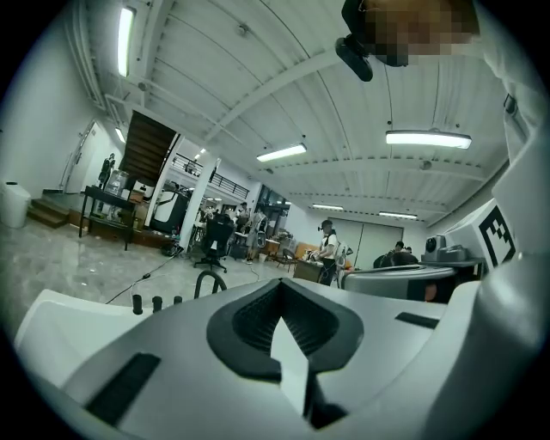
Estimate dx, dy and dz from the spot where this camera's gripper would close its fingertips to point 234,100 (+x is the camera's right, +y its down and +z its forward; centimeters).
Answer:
(-64.4, -183.9, 140.8)

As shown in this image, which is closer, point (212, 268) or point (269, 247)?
point (212, 268)

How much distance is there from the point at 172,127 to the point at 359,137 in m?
3.540

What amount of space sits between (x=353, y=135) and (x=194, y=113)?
2856mm

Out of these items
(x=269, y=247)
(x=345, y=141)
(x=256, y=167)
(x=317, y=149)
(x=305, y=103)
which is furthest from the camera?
(x=269, y=247)

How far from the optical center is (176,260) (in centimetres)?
198.1

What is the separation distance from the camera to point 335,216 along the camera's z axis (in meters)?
4.947

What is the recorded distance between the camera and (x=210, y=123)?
2145 millimetres

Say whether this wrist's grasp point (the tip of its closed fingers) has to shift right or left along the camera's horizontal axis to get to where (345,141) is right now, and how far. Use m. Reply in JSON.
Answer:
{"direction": "right", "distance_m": 1.111}

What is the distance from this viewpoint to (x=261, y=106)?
1.587 meters

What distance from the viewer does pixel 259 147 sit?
2681 millimetres

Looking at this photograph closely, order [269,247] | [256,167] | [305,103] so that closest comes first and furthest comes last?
[305,103] < [256,167] < [269,247]

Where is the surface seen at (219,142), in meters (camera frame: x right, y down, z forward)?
(-1.399, -1.869, 2.803)

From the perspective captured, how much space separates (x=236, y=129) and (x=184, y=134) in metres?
1.224

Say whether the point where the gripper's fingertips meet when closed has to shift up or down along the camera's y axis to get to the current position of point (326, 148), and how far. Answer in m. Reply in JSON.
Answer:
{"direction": "up", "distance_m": 1.317}

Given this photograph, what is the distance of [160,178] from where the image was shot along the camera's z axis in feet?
7.354

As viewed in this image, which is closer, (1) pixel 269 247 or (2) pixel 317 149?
(2) pixel 317 149

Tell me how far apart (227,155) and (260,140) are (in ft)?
3.736

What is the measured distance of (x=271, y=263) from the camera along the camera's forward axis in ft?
13.899

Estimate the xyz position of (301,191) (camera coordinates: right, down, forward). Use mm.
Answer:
(906, -956, 4588)

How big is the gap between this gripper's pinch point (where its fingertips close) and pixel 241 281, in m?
2.487

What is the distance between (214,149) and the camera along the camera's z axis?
108.34 inches

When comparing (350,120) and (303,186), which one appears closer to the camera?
(350,120)

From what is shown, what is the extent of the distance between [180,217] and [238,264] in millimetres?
1838

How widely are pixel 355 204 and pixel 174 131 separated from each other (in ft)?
18.525

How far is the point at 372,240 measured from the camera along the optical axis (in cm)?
412.4

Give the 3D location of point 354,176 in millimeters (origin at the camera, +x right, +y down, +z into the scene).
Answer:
(1805, -947, 2659)
